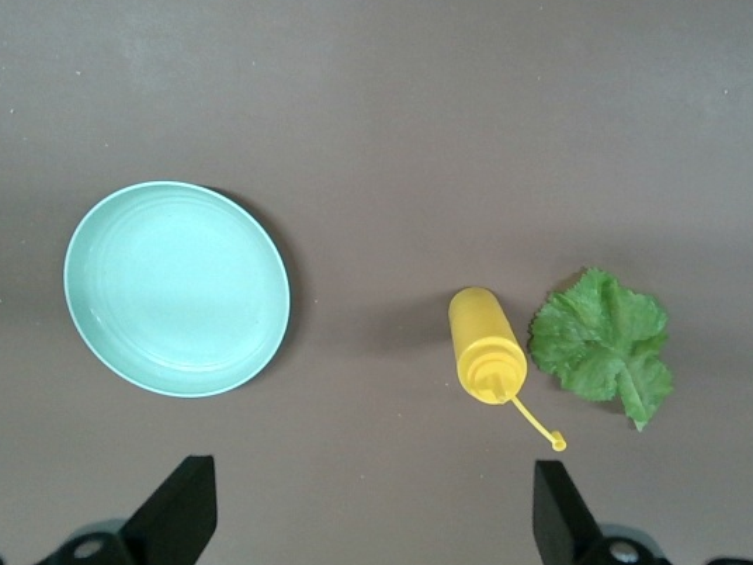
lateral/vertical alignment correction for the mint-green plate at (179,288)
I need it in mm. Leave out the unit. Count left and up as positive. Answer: [+201, +7]
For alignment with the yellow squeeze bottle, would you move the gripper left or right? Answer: right
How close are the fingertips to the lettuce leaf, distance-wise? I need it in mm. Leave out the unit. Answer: 381
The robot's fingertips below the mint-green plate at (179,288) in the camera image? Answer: yes
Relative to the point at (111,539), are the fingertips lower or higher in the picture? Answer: higher
